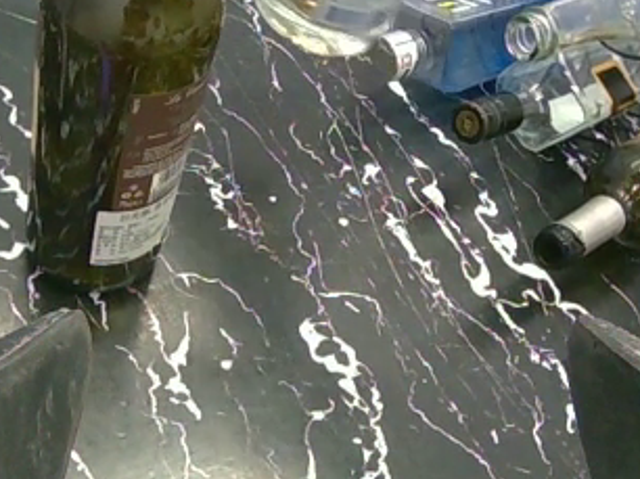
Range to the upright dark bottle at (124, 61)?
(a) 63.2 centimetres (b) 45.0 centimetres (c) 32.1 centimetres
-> (c) 32.1 centimetres
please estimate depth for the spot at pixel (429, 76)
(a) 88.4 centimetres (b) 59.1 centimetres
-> (b) 59.1 centimetres
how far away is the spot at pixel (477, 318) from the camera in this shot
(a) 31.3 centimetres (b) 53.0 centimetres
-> (b) 53.0 centimetres
